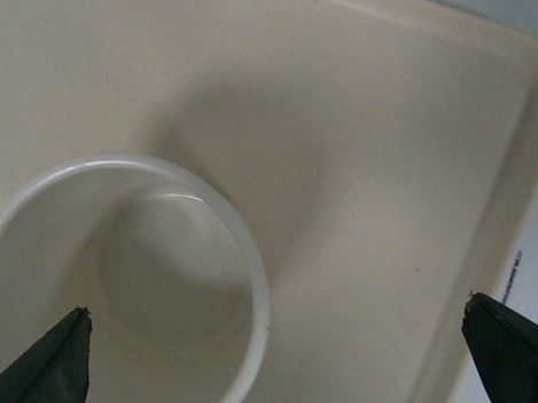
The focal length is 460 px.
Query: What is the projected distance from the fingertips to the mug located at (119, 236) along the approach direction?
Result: 4.5 in ahead.
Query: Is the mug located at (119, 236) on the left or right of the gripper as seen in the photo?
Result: My answer: left.
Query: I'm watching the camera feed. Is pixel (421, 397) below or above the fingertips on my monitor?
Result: In the image, pixel (421, 397) is below the fingertips.
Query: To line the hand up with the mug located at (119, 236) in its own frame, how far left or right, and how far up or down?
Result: It's 2.3 in left and 2.2 in down in the gripper's frame.
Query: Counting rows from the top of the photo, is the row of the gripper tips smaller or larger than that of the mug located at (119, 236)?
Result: The row number is larger for the gripper tips.
